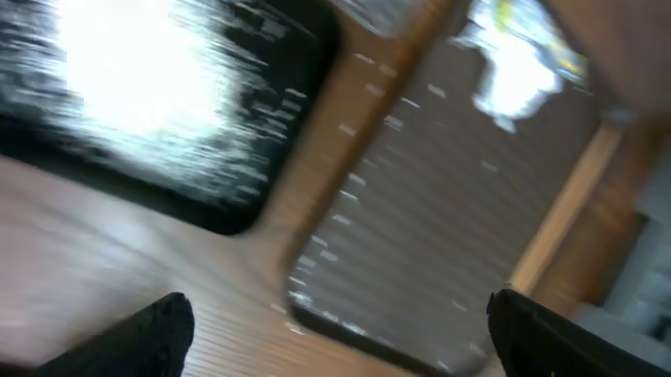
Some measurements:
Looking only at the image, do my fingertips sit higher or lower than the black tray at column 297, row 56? lower
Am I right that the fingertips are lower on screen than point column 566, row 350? no
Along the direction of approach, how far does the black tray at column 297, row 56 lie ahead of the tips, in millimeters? 232 millimeters
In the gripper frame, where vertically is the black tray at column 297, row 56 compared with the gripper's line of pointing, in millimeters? up 47 millimeters
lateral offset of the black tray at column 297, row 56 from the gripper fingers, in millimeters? left 34 millimeters
